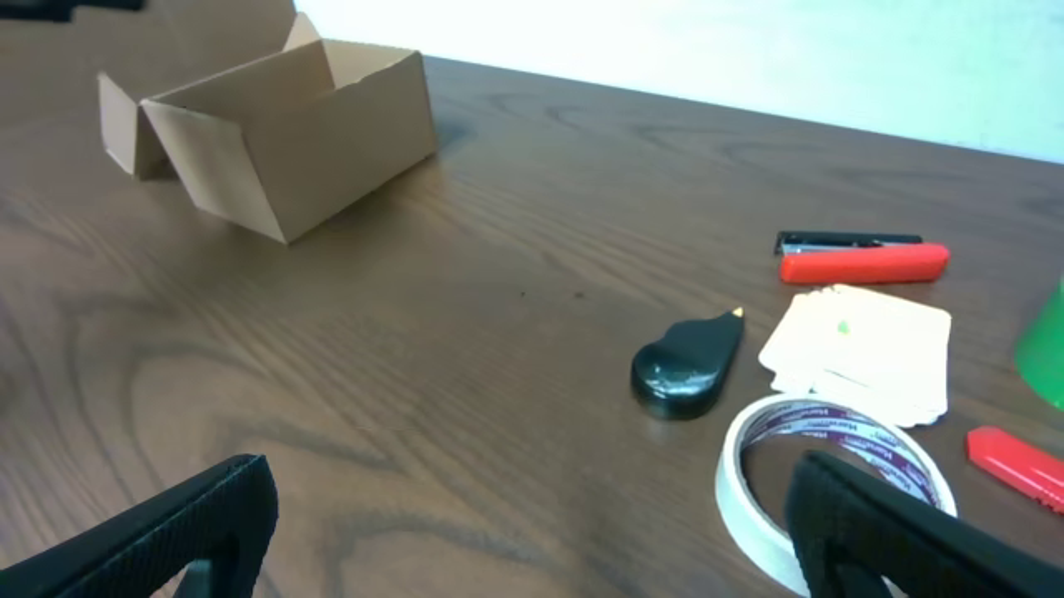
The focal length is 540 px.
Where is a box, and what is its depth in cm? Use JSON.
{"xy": [293, 132], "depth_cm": 40.2}
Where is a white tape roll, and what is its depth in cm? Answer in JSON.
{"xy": [785, 414], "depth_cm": 26.0}
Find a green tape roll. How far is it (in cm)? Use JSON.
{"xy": [1039, 349], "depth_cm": 28.5}
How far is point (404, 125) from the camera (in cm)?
49.8
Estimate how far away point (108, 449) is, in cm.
29.1
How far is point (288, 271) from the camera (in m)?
0.408
